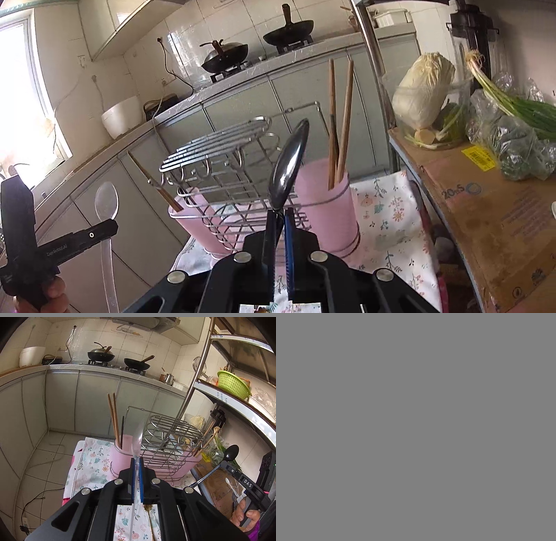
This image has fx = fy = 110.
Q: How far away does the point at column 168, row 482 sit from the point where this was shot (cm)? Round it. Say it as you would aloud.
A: Thirty-four centimetres.
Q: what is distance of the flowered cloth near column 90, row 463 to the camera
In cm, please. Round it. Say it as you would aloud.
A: Thirty-four centimetres.
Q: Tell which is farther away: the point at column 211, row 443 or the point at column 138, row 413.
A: The point at column 138, row 413.
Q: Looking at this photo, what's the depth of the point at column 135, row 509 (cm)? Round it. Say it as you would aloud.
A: Twenty-six centimetres.
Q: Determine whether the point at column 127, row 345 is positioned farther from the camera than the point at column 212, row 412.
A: Yes.
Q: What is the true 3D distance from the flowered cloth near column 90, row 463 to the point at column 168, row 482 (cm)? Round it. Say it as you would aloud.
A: Twenty-nine centimetres.
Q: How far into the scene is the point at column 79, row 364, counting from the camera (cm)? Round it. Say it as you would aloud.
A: Seventy centimetres.
